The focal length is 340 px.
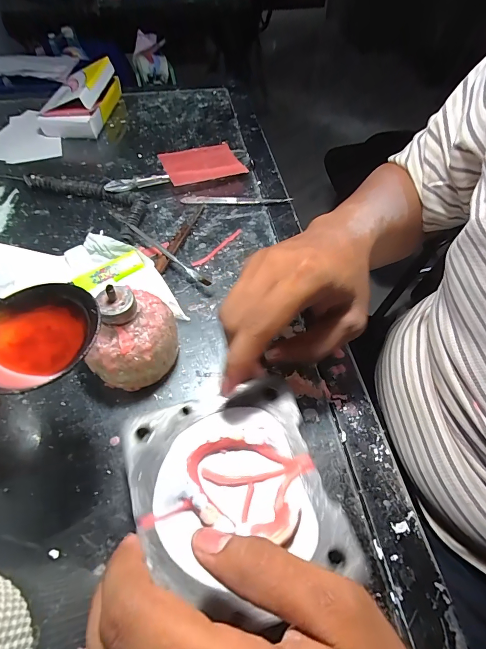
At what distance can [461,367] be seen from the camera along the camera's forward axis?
0.31m

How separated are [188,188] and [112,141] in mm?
187

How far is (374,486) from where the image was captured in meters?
0.25

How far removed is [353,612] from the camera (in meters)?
0.12

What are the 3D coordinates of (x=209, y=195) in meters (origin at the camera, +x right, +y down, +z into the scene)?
(-0.043, -0.164, 0.436)

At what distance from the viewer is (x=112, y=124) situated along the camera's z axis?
54.4 centimetres

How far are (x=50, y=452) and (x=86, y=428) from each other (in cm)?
2.9

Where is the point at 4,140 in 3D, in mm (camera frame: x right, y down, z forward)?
(-353, -272, 510)

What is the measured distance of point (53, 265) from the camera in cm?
33.7

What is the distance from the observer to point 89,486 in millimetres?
244

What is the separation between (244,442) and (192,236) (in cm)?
25.7

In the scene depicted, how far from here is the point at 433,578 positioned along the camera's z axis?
8.51 inches

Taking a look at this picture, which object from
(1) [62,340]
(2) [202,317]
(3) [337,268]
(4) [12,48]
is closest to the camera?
(1) [62,340]

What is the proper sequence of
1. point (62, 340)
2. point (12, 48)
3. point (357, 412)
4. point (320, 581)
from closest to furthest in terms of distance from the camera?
1. point (320, 581)
2. point (62, 340)
3. point (357, 412)
4. point (12, 48)

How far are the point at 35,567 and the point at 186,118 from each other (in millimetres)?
596

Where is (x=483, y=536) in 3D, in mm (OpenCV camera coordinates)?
(218, 192, 313)

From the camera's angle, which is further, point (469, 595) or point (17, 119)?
point (17, 119)

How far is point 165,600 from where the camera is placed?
116mm

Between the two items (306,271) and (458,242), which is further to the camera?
(458,242)

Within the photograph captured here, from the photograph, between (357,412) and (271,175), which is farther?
(271,175)

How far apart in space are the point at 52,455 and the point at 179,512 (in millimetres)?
122

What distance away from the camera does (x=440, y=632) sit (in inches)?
7.95

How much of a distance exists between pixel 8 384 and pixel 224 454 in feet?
0.42
